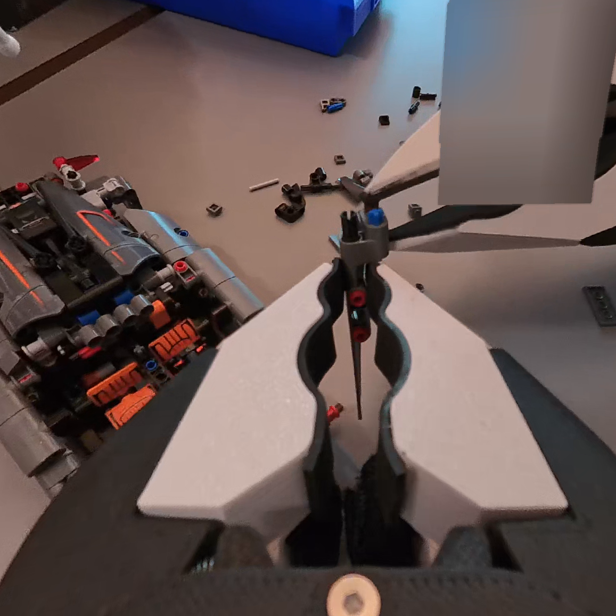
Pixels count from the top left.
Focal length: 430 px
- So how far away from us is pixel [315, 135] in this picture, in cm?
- About 37.2 cm.
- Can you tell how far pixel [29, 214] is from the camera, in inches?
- About 9.3 in.
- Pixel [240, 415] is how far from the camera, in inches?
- About 3.1 in.
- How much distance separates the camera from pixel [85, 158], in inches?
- About 10.7 in.
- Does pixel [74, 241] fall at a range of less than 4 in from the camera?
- No.
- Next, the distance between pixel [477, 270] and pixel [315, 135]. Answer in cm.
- About 18.3 cm.
